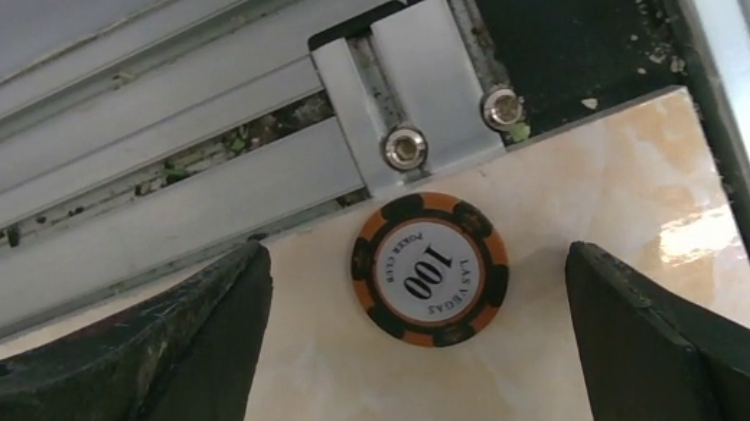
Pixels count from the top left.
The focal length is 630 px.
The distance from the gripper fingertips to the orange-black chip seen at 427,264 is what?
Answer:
1.1 centimetres
